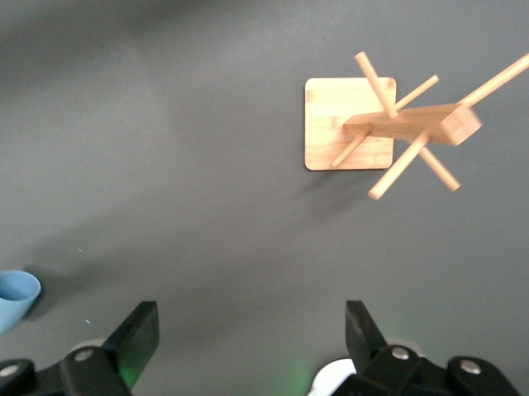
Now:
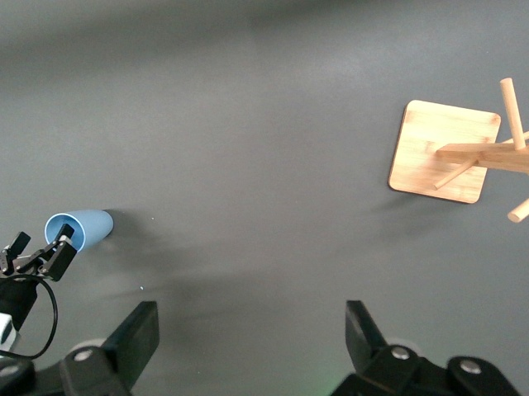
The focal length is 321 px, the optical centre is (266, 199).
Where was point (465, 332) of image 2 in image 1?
[407, 288]
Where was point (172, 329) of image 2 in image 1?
hidden
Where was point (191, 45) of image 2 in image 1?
[72, 64]
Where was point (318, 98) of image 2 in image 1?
[217, 94]
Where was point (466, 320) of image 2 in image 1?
[406, 278]
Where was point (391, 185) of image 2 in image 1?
[307, 166]
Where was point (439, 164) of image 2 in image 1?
[348, 137]
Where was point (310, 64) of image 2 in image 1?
[200, 61]
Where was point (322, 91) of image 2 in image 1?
[219, 86]
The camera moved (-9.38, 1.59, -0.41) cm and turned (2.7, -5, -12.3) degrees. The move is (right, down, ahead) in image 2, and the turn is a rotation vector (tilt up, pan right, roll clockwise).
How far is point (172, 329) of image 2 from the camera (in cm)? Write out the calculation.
In image 1: hidden, so can't triangulate
Depth by eye ≈ 68.5 cm
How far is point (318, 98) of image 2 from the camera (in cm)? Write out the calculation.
In image 1: (217, 94)
Lens distortion: small
Without the rotation = (217, 94) rotated by (-2.7, 5, 12.3) degrees = (267, 106)
Parallax in x = 267 − 318 = -51 px
Pixels from centre = 267 − 266 = 1 px
Depth = (focal length × move right − pixels from centre × move ahead) ÷ parallax = (321 × (-9.38) − 1 × (-0.41)) ÷ (-51) = (-3010.98 − (-0.41)) ÷ (-51) = -3010.57 ÷ (-51) = 59.0 cm
